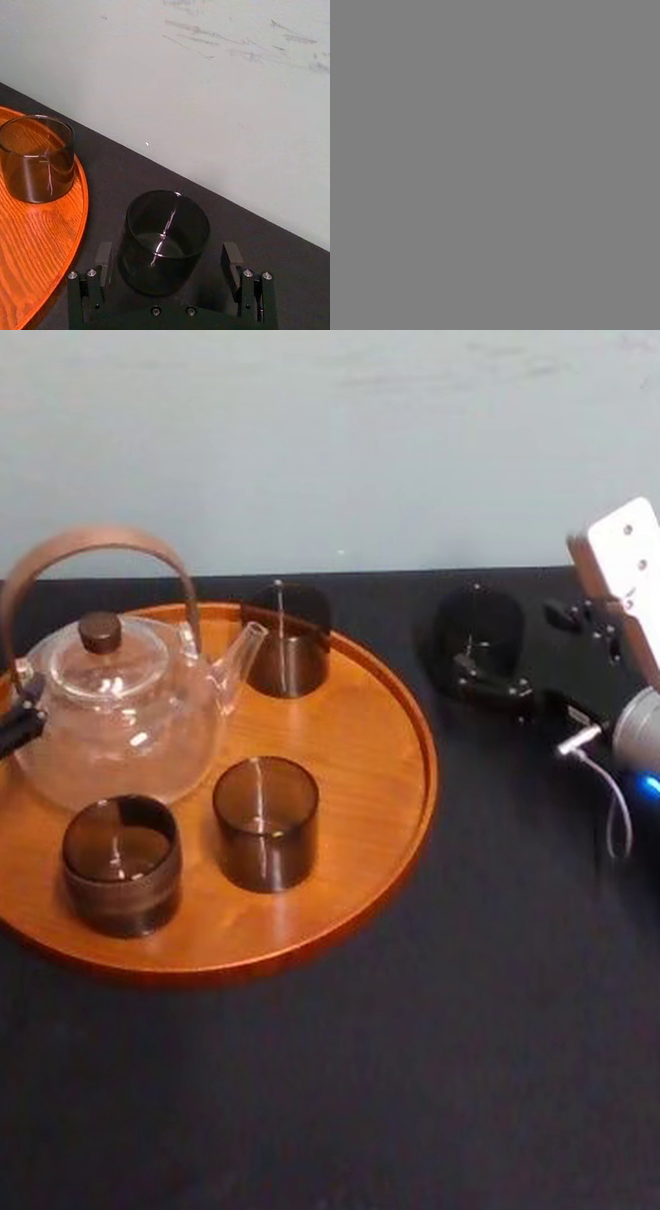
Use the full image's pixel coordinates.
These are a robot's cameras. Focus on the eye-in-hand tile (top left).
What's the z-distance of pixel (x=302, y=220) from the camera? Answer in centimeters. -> approx. 31.1 cm
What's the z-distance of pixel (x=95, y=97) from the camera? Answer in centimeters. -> approx. 37.3 cm
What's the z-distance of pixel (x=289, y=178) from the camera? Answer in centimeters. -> approx. 29.6 cm
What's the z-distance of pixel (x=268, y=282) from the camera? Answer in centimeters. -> approx. 14.8 cm
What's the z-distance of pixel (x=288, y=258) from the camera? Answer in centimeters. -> approx. 28.5 cm
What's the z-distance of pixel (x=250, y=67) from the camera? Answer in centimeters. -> approx. 26.3 cm
